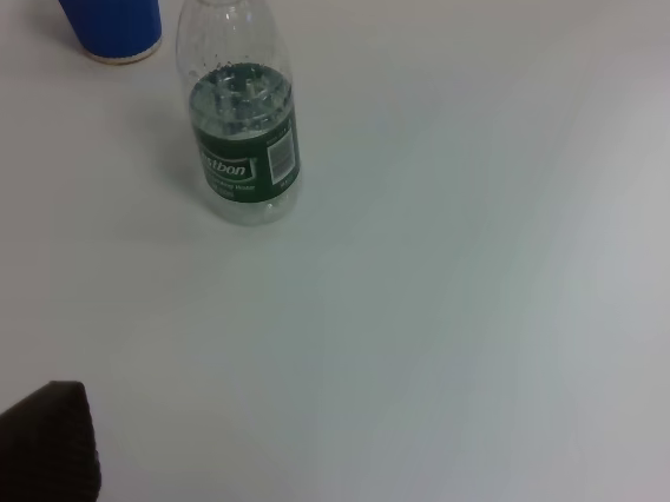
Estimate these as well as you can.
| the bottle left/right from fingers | 7.5cm left |
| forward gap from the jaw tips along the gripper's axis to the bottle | 27.1cm |
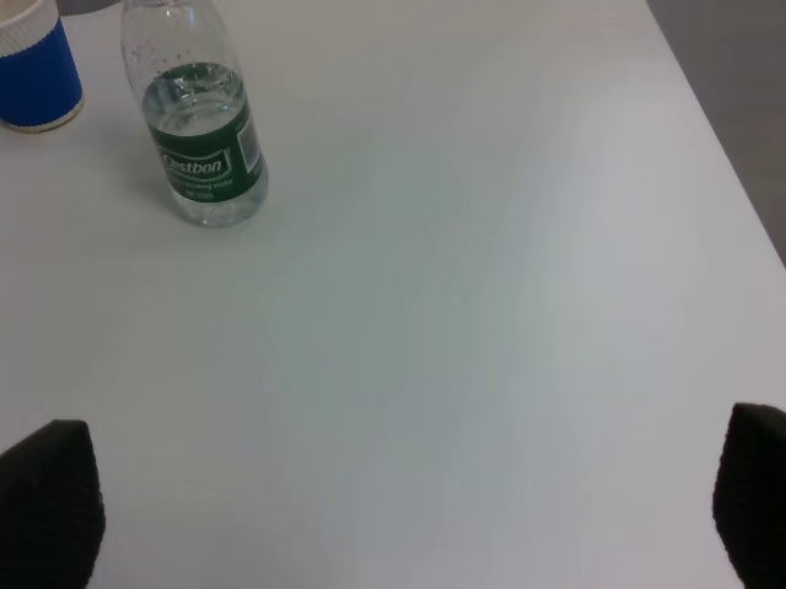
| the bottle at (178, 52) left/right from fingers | 11.0cm left |
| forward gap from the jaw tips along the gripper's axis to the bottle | 29.8cm |
